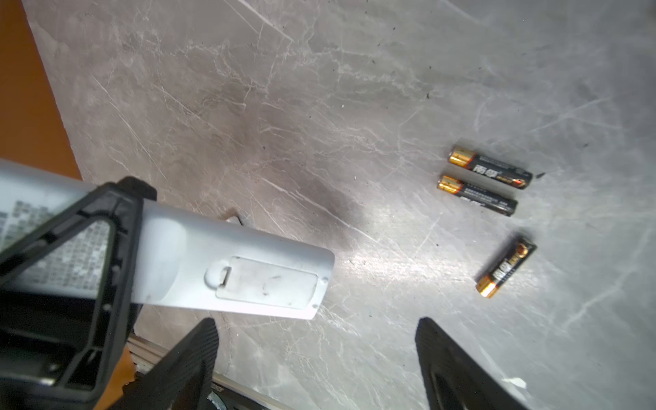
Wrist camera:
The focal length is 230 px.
**Question:** Holding the white remote control at (248, 270) in place, would the gripper need a rightward shift to come in line with it?
**Answer:** No.

**Question:** Should the gripper move to the right or to the left in order to pull away from the battery cover at (265, 282)?
**Answer:** Right.

